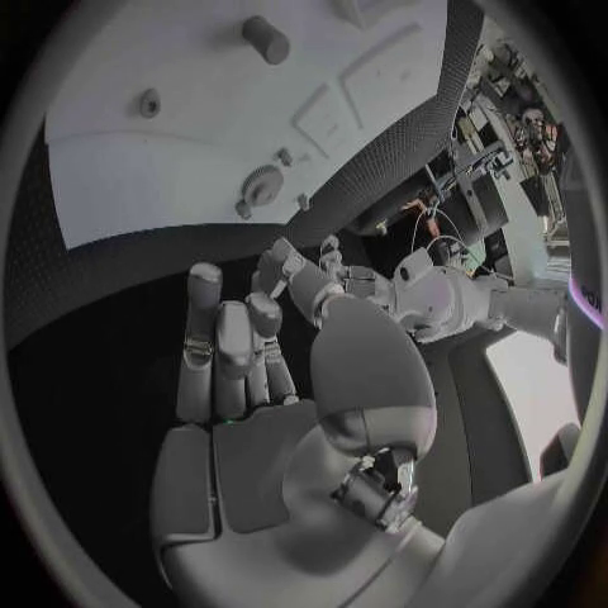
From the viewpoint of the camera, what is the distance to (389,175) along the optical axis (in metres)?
0.422

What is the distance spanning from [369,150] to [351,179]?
0.287 ft

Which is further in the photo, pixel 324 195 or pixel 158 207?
pixel 324 195

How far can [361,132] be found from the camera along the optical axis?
0.206m

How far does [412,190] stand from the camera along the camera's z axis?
3.252 feet

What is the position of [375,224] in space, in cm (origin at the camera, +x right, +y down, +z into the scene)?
(65.9, -54.8, 133.1)

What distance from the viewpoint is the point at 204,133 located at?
0.328 ft

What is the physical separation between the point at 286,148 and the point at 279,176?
0.033m

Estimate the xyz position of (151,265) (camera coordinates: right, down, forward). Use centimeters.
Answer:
(-23.5, -4.9, 20.5)

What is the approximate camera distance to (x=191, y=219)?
0.191 meters

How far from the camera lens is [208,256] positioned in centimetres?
30.9

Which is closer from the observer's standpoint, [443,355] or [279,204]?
[279,204]

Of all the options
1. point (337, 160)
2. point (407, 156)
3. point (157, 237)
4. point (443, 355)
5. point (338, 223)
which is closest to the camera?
point (157, 237)

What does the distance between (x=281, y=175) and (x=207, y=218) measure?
0.117 meters

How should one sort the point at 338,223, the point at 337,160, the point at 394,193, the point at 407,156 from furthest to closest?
the point at 394,193, the point at 338,223, the point at 407,156, the point at 337,160

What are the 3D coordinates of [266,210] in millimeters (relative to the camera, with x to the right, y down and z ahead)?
(-60, -136, 289)

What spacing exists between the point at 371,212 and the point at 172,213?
135.8 centimetres

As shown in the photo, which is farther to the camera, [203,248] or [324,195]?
[324,195]

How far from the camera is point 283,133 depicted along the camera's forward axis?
15.6 centimetres

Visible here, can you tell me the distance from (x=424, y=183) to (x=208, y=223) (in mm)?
1400

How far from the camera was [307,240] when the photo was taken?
0.612 meters

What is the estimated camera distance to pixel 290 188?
266 mm

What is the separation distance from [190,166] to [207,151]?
2.1 cm
